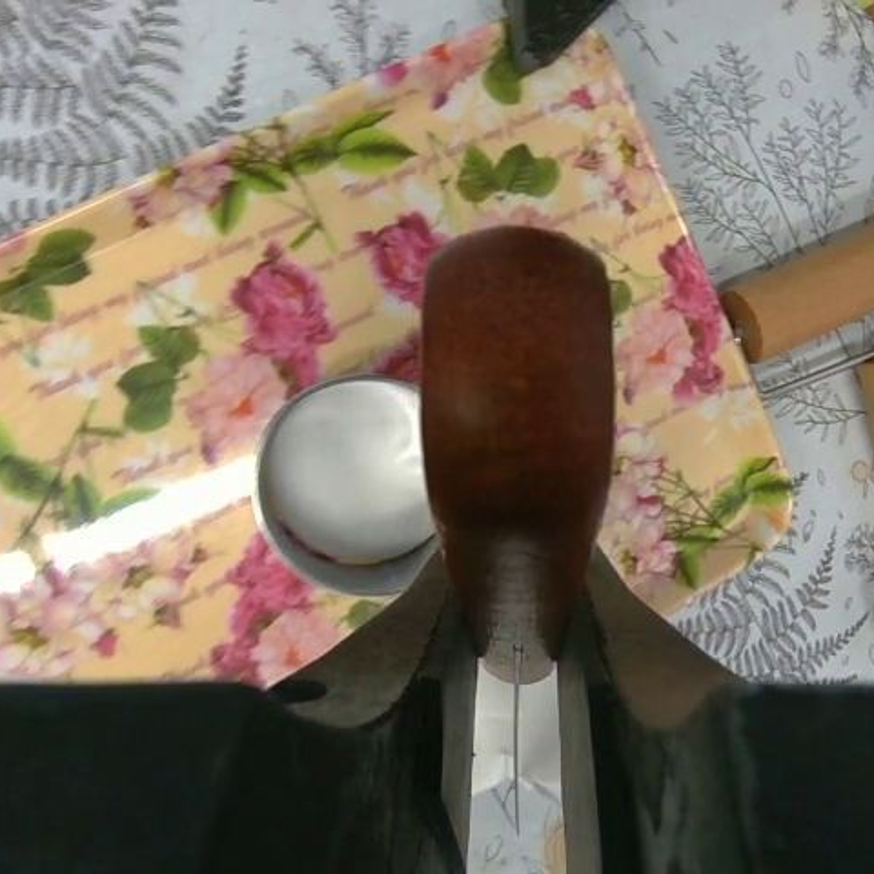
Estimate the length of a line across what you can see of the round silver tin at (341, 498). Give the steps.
True span ≈ 6.8 cm
Opposite edges: (328, 382), (353, 593)
Apparent span = √((353 - 328)² + (593 - 382)²) = 212 px
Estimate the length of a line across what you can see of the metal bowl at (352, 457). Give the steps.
True span ≈ 6.8 cm
Opposite edges: (328, 381), (352, 593)
Apparent span = √((352 - 328)² + (593 - 381)²) = 213 px
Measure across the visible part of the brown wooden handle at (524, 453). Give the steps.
True span ≈ 1.6 cm
Opposite edges: (422, 458), (611, 450)
Apparent span = √((611 - 422)² + (458 - 450)²) = 189 px
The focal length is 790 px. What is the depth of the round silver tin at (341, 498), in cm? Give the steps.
Distance = focal length × true span / apparent span = 790 × 6.8 / 212 = 25.3 cm
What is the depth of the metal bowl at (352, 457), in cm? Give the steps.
Distance = focal length × true span / apparent span = 790 × 6.8 / 213 = 25.2 cm
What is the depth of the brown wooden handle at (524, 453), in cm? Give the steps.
Distance = focal length × true span / apparent span = 790 × 1.6 / 189 = 6.7 cm
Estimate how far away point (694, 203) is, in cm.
29.8
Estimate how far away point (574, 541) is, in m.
0.074
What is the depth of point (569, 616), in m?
0.100
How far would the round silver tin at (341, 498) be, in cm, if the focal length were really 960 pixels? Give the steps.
Distance = focal length × true span / apparent span = 960 × 6.8 / 212 = 30.8 cm
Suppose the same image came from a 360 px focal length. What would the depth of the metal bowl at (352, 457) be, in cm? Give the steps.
Distance = focal length × true span / apparent span = 360 × 6.8 / 213 = 11.5 cm
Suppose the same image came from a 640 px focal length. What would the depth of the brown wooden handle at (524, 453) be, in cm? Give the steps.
Distance = focal length × true span / apparent span = 640 × 1.6 / 189 = 5.4 cm
